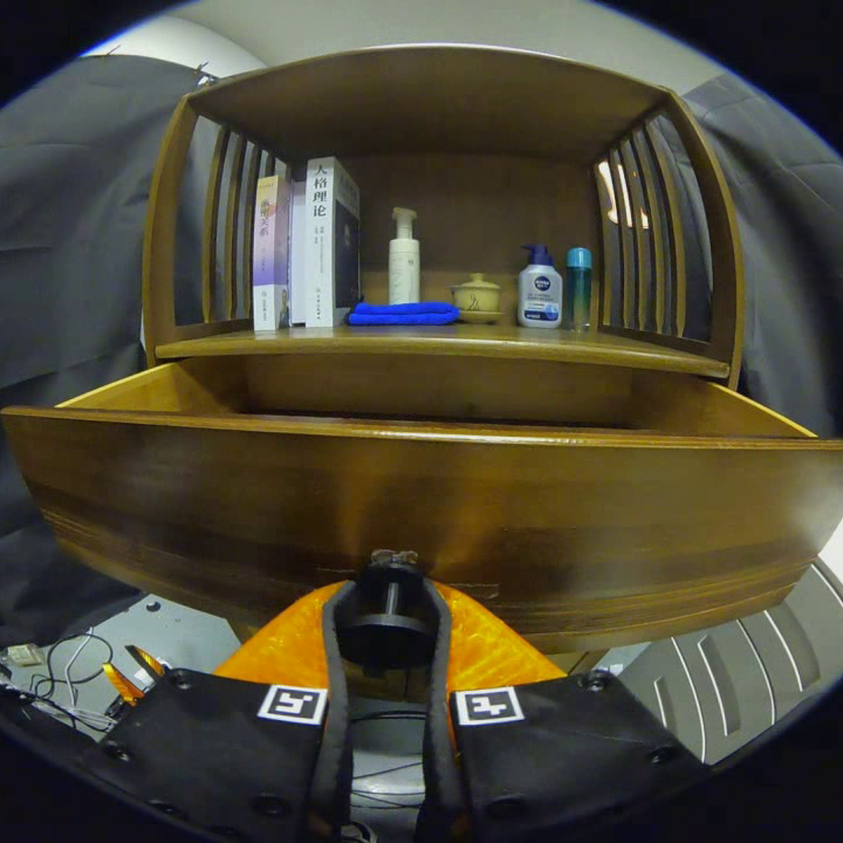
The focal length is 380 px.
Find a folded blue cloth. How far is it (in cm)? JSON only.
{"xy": [403, 313], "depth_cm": 44.4}
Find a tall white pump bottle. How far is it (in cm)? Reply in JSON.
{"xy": [404, 258], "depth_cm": 46.6}
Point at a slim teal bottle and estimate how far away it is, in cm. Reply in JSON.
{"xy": [578, 286], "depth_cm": 45.7}
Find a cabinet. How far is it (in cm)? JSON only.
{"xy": [166, 234], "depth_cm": 28.0}
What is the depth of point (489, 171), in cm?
47.3
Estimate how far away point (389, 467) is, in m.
0.134
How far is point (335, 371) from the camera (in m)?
0.434
